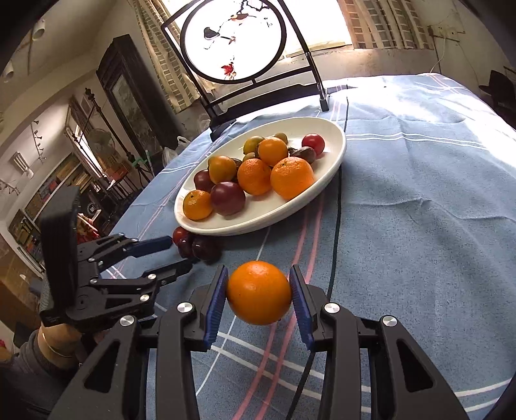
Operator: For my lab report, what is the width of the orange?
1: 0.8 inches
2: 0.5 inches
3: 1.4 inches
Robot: 3
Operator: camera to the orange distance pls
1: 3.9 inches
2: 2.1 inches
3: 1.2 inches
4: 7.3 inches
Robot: 1
